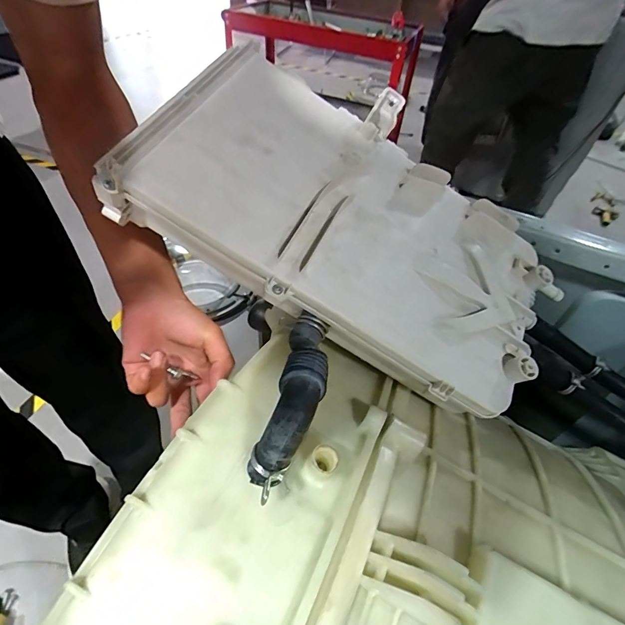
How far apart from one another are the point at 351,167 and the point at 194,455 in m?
0.220

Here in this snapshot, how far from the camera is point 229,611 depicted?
0.175 meters

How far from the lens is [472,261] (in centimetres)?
28.4

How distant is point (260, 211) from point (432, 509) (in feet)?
0.688

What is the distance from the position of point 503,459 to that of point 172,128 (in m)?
0.323

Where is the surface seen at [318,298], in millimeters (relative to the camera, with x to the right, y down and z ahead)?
(4, -9, 234)

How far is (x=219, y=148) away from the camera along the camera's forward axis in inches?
9.73

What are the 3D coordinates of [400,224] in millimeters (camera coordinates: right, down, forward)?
(64, -64, 276)

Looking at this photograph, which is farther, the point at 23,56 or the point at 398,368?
the point at 23,56

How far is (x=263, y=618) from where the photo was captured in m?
0.175

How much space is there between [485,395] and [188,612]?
0.673 feet

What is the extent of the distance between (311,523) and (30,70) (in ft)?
1.299

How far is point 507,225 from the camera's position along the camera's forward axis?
0.978ft

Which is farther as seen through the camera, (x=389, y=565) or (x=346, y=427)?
(x=346, y=427)

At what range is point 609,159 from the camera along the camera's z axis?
86.30 inches

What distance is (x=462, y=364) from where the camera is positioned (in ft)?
0.822

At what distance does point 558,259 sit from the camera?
33.8 cm

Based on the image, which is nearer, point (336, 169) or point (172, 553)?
point (172, 553)

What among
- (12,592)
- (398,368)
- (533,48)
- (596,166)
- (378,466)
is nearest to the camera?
(378,466)

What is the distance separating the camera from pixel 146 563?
0.181 meters

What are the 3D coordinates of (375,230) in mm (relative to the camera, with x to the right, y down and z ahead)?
(45, -58, 269)

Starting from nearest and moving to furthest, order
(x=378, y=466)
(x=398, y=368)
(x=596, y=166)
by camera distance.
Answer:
(x=378, y=466) < (x=398, y=368) < (x=596, y=166)

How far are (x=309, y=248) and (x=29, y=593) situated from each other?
96.6cm
